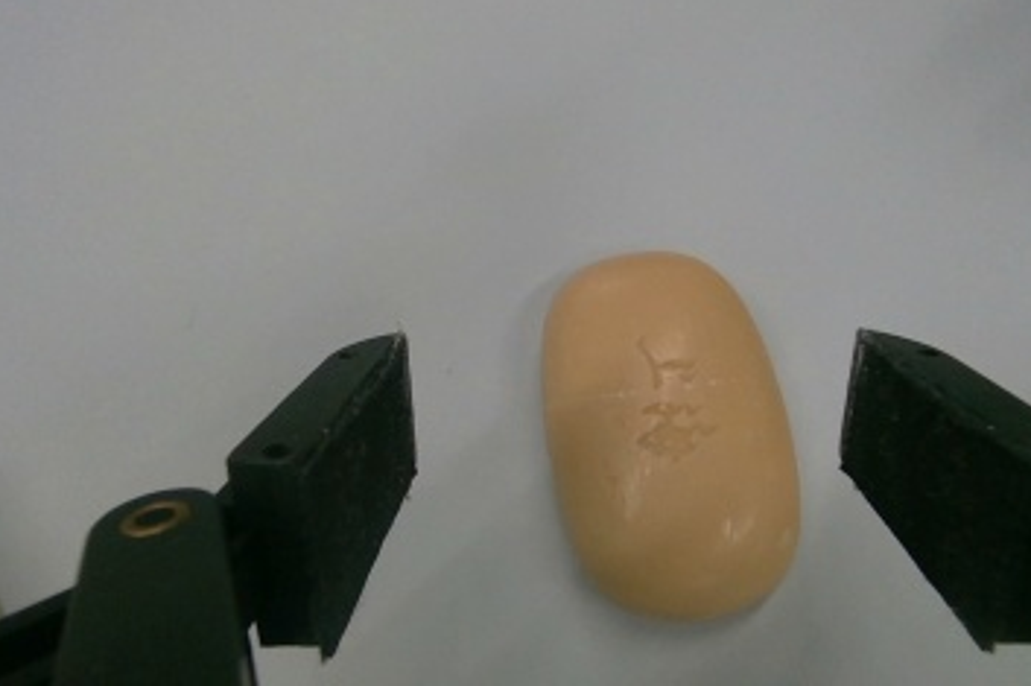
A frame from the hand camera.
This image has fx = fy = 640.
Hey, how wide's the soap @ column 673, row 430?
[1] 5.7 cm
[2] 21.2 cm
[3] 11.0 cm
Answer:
[1]
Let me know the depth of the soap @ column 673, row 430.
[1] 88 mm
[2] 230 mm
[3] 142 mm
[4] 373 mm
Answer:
[3]
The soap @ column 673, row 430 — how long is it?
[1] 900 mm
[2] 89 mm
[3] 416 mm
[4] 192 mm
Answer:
[2]
